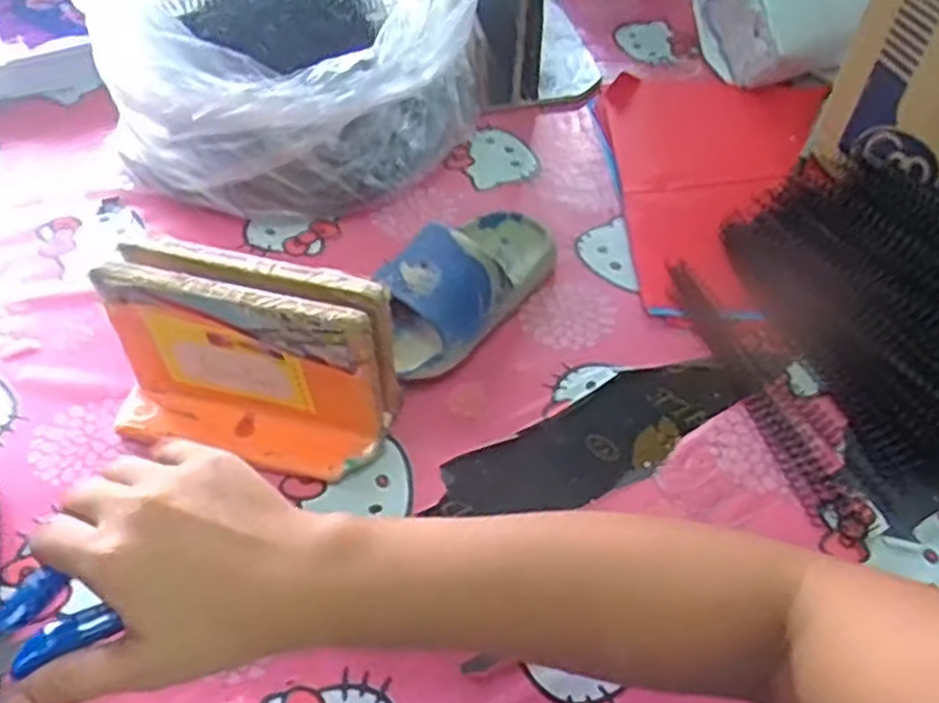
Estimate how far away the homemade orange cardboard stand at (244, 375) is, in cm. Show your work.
Edge pixels: (88, 277), (392, 335)
Physical size across the line of sight ≈ 17.8 cm
Size in the image = √((392 - 88)² + (335 - 277)²) = 309 px
Focal length ≈ 820 px
Distance from the camera = focal length × physical size / size in the image = 820 × 17.8 / 309 = 47.2 cm
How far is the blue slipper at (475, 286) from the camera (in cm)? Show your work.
Edge pixels: (546, 228), (397, 377)
Physical size across the line of sight ≈ 14.1 cm
Size in the image = √((546 - 397)² + (377 - 228)²) = 211 px
Distance from the camera = focal length × physical size / size in the image = 820 × 14.1 / 211 = 54.8 cm
